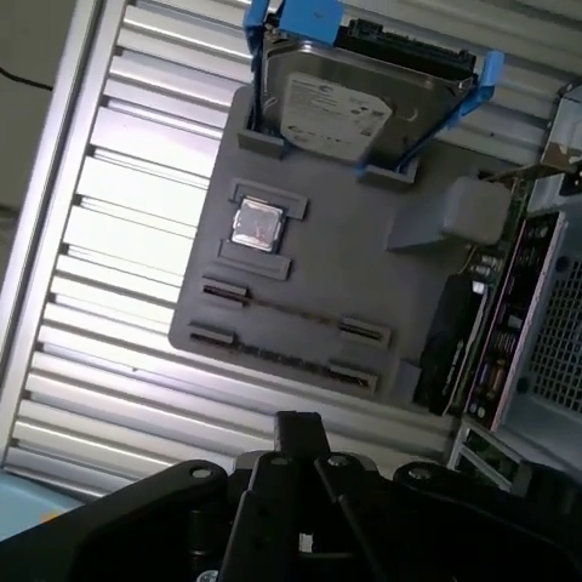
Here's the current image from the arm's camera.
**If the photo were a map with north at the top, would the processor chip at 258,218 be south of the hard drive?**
yes

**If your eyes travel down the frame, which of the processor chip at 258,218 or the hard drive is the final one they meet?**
the processor chip

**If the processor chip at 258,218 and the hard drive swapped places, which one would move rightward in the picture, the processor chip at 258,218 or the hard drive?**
the processor chip

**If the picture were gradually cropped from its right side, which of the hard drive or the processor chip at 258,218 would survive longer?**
the processor chip

